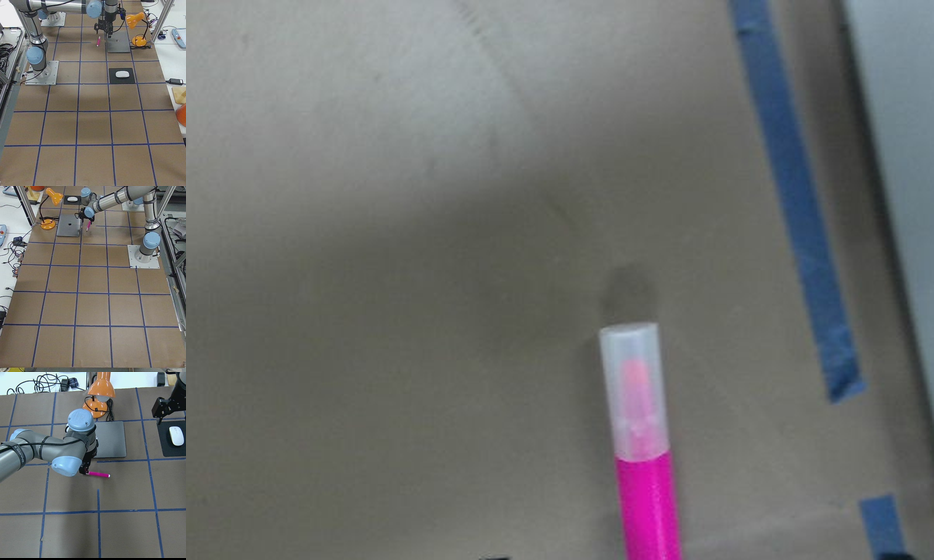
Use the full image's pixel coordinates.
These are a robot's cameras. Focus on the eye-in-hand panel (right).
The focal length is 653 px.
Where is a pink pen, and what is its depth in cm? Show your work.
Position in the image: (650, 533)
Endpoints: (621, 503), (675, 498)
Span in the image = √((675 − 621)² + (503 − 498)²) = 54 px
Physical span ≈ 1.5 cm
Distance = focal length × physical span ÷ span in the image = 653 × 1.5 ÷ 54 = 18.1 cm
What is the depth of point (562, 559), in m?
0.197
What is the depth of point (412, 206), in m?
0.179
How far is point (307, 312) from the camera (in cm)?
18.5
